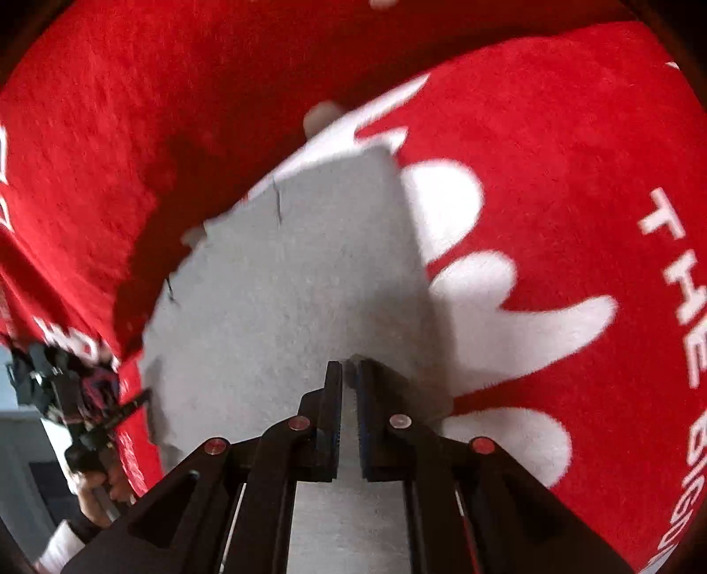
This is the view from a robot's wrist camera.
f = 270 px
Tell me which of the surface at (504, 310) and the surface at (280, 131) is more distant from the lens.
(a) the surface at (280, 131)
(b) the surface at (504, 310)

a

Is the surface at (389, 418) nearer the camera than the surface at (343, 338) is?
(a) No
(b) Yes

b

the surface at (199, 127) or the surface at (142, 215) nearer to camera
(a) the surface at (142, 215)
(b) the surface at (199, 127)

b

